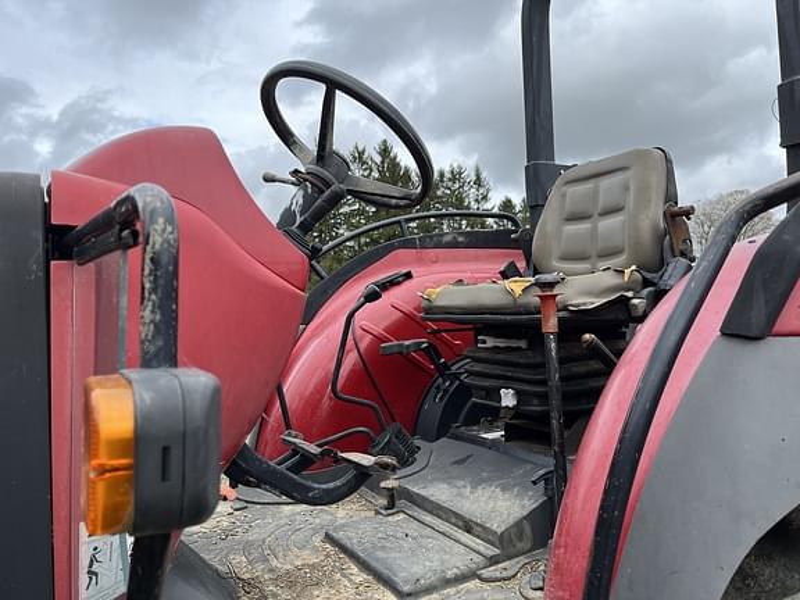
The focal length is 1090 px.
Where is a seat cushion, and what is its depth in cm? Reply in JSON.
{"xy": [528, 292], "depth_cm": 198.4}
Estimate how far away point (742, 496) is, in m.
1.378
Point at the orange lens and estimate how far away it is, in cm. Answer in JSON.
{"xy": [109, 454], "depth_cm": 105.0}
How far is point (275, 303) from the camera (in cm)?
150.9
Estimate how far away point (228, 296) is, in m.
1.434
